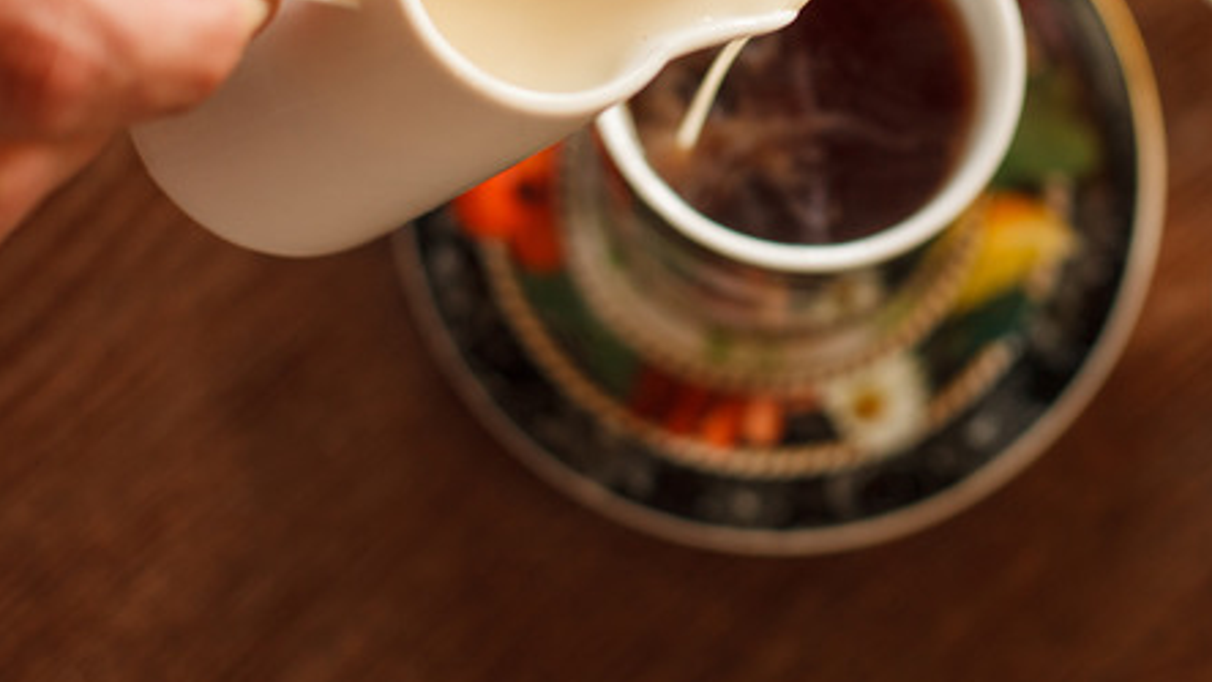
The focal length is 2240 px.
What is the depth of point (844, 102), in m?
0.433
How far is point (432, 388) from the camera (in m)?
0.464
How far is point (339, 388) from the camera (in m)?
0.463
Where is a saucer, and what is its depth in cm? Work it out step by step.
Position in the image: (915, 356)
Endpoints: (550, 481), (1134, 34)
Size in the image = sqrt((1134 - 550)**2 + (481 - 34)**2) = 735 px
Physical size ~ 15.1 cm
Depth = focal length * physical size / size in the image = 2240 * 15.1 / 735 = 46.0 cm
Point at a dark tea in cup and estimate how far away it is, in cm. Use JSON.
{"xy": [825, 96], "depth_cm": 43.3}
